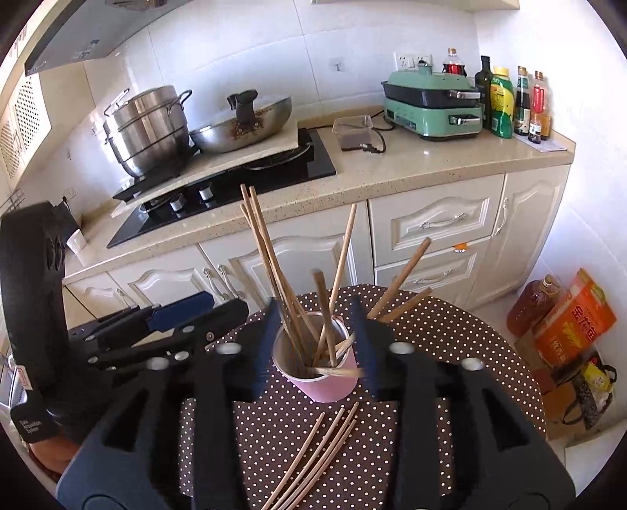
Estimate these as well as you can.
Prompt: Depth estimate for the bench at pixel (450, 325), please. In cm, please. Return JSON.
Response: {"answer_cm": 29.9}

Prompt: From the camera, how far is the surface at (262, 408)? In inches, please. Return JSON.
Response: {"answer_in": 10.6}

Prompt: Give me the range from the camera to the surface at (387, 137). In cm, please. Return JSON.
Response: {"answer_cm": 65.5}

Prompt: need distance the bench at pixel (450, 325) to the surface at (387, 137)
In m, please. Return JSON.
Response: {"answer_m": 0.562}

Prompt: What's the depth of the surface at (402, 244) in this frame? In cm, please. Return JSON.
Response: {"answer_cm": 59.6}

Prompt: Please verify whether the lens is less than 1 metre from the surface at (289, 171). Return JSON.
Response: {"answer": true}

